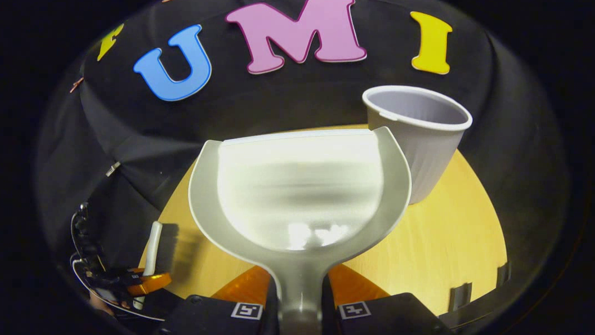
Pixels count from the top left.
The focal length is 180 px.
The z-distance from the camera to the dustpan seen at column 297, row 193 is 16.6 cm.
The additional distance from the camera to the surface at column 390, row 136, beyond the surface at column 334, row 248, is 3.1 cm.
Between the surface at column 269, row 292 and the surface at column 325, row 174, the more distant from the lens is the surface at column 325, row 174.
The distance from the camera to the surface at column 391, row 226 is 11.1 cm.
